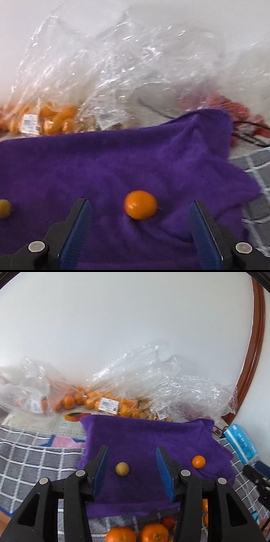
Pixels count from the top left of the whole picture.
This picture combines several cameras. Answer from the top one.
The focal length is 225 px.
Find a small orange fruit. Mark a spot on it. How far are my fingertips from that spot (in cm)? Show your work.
Where the fingertips would meet: at (142, 208), depth ≈ 12.9 cm
Small orange fruit: at (140, 204), depth ≈ 22.8 cm
Forward = object depth - fingertip depth = 22.8 - 12.9 = 9.9 cm
Right of the fingertips ≈ 0.0 cm
Down from the fingertips ≈ 2.3 cm
Straight-line distance = √(forward² + right² + down²) = √(9.9² + 0.0² + 2.3²) = 10.2 cm
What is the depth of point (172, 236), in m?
0.214
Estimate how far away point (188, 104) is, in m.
0.339
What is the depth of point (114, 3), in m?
0.364
